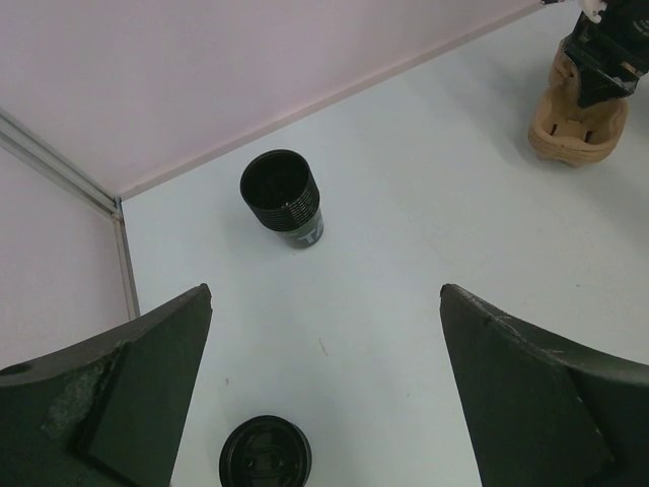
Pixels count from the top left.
- Locate the dark coffee cup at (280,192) in 3D relative to the camera. Output x, y, z in millimetres, where the axes are x right, y down, z forward.
= [-65, -75, 544]
- Find the black lid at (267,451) in the camera frame (x right, y down, z forward) and report its coordinates in millimetres.
= [-66, 222, 426]
